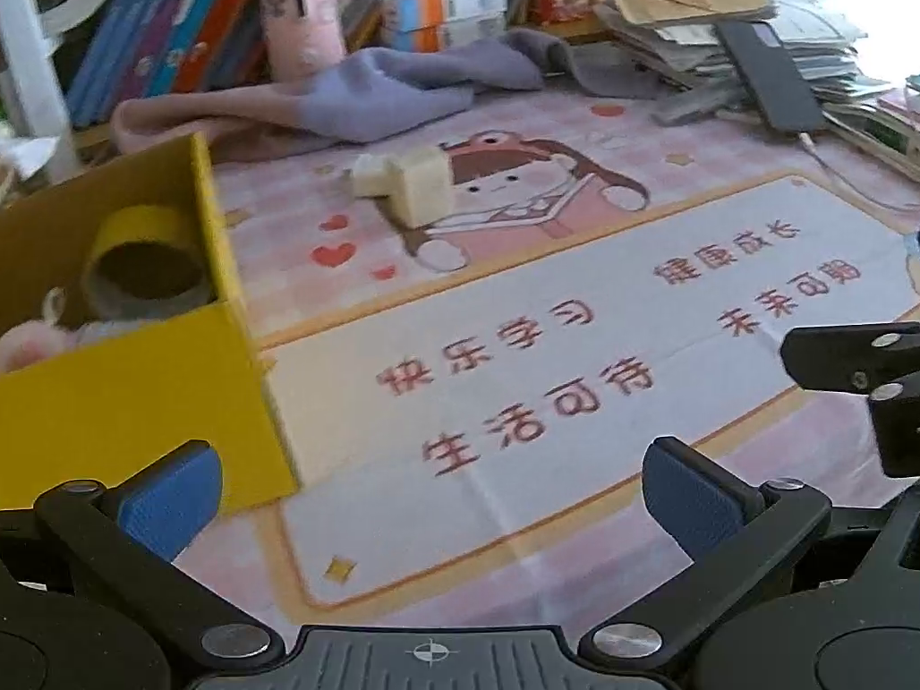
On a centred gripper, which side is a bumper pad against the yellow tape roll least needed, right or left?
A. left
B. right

B.

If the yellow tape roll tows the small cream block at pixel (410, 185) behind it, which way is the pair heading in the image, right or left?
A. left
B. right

A.

